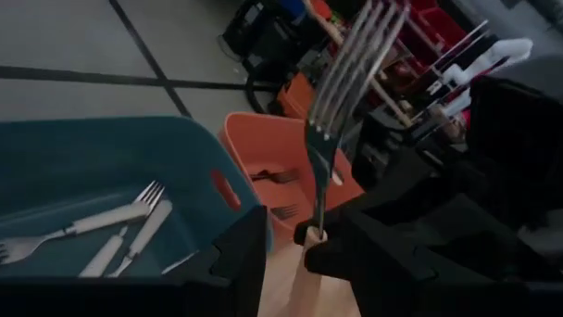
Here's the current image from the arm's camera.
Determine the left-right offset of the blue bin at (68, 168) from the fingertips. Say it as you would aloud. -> Left twenty-one centimetres.
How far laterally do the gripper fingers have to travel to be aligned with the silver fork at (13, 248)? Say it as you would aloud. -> Left twenty-five centimetres.
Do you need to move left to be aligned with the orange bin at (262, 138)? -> Yes.
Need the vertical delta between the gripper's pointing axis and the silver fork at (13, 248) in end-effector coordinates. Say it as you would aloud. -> Down ten centimetres.
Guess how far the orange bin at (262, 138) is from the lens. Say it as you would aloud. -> Fifty-one centimetres.
